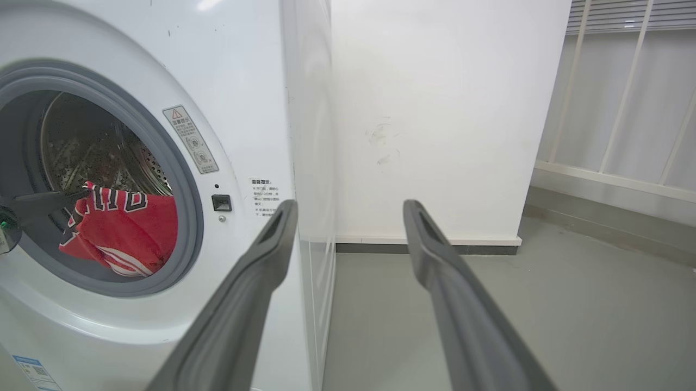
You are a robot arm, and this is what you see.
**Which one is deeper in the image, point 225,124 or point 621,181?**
Point 621,181 sits farther back.

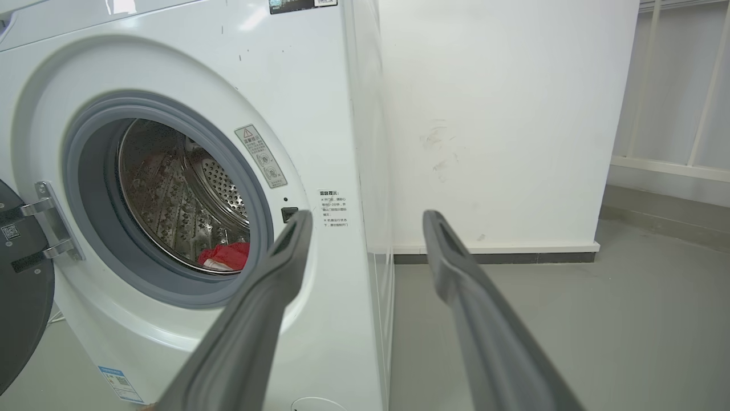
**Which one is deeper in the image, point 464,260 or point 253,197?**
Point 253,197 sits farther back.

